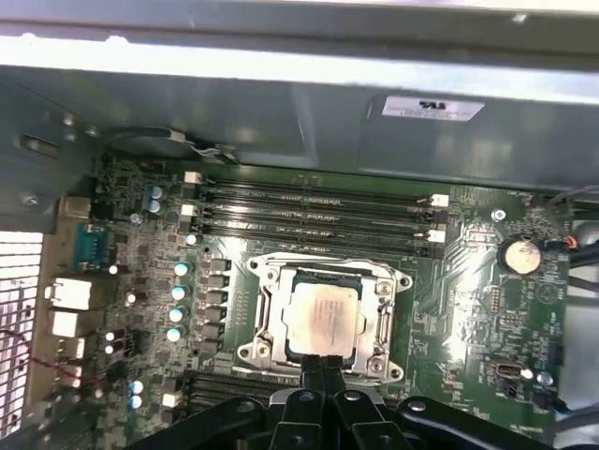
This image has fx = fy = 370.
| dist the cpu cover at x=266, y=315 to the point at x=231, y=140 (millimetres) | 106 |
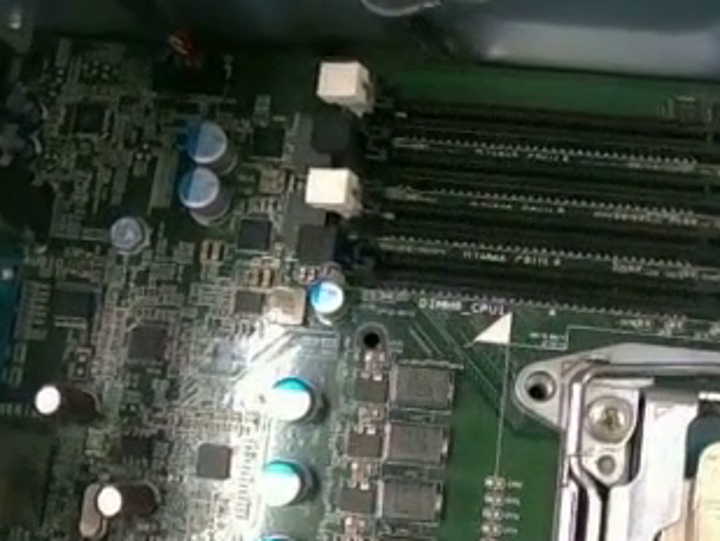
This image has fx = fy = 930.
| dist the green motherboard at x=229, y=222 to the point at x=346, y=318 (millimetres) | 30 |
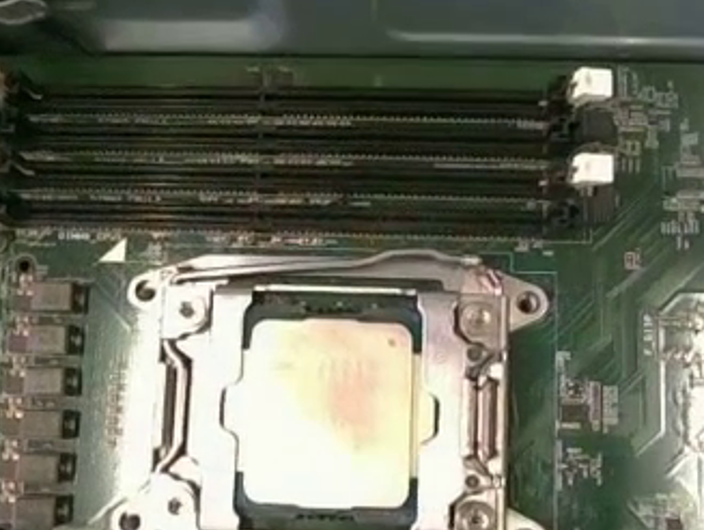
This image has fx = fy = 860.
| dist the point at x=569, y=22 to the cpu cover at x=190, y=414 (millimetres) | 130 |
